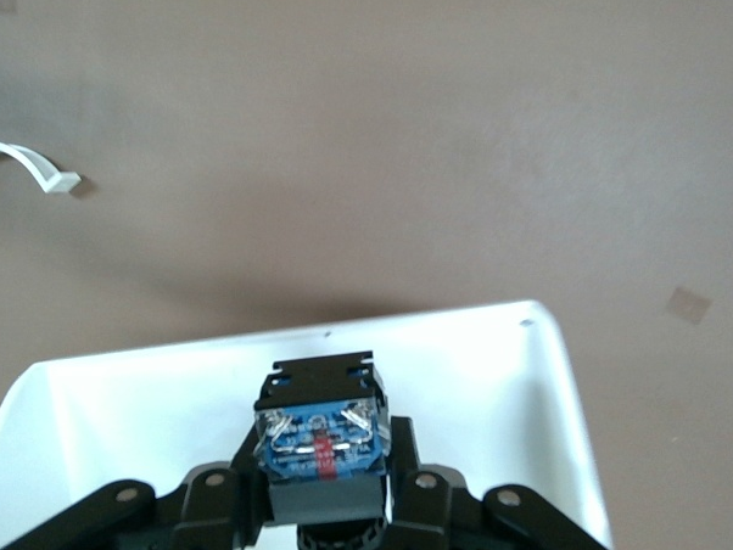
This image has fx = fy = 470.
When the spot at pixel 533,354 and the white curved strip at 23,161 are compared by distance to the camera, the closer is the spot at pixel 533,354.
The depth of the spot at pixel 404,456 is 13 cm.
Of the spot at pixel 536,32 and the spot at pixel 26,105, the one sitting further away is the spot at pixel 26,105.
The picture puts the spot at pixel 174,23 at a depth of 44 cm.
